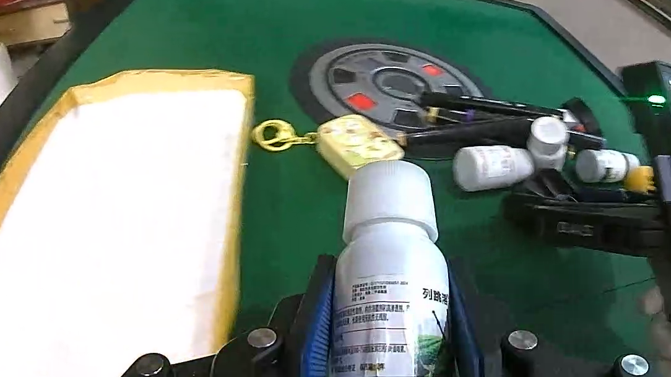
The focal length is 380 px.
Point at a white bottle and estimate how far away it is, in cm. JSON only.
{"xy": [388, 309], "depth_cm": 8.7}
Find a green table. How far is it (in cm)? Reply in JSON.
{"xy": [223, 31], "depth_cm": 43.3}
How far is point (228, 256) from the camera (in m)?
0.170
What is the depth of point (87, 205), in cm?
19.8
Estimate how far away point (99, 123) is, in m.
0.241
